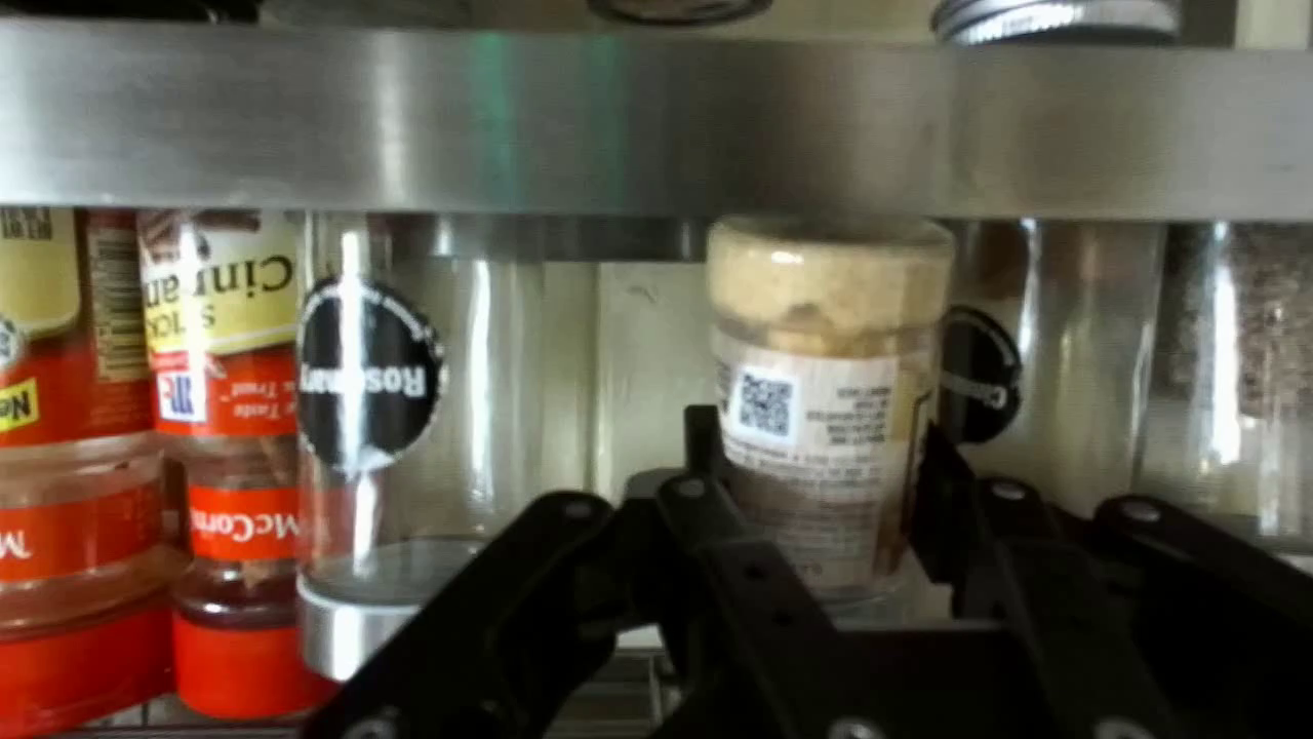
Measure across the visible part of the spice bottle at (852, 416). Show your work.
True span ≈ 3.6 cm
Endpoints: (719, 415), (927, 418)
Span in pixels = sqrt((927 - 719)^2 + (418 - 415)^2) = 208 px
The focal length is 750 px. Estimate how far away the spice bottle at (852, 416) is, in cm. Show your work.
Distance from the camera = focal length * true span / span in pixels = 750 * 3.6 / 208 = 13.0 cm
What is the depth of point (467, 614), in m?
0.094
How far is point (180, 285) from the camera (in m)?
0.139
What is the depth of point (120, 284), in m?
0.148
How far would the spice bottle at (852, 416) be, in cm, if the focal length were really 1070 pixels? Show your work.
Distance from the camera = focal length * true span / span in pixels = 1070 * 3.6 / 208 = 18.5 cm
